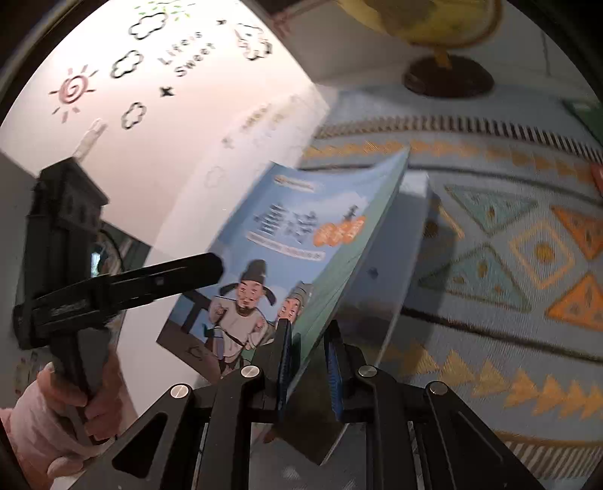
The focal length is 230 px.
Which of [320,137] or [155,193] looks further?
[155,193]

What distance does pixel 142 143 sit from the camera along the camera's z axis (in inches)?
37.22

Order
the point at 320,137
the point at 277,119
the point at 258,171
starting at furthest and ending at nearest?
1. the point at 277,119
2. the point at 258,171
3. the point at 320,137

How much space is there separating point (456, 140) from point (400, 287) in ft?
0.53

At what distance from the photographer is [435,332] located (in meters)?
0.13

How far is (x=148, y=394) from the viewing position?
274 mm

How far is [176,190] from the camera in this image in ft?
3.82

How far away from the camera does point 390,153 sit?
7.97 inches

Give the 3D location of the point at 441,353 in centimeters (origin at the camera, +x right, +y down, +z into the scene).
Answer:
(8.6, 5.4, 12.0)

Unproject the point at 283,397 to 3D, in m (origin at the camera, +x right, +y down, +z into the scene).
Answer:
(-0.007, 0.046, 0.073)

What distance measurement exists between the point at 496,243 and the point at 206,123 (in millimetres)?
1591

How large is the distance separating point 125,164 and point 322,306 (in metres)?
1.40

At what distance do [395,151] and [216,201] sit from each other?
290 millimetres

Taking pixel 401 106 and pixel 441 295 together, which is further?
pixel 401 106

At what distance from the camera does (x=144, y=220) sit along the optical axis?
106.4 cm

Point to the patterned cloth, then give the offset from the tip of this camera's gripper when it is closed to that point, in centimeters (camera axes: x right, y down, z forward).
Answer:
(490, 264), offset (12.5, -3.9, -0.9)

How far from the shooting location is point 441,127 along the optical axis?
0.587 ft

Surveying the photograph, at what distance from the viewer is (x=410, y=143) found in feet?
0.63
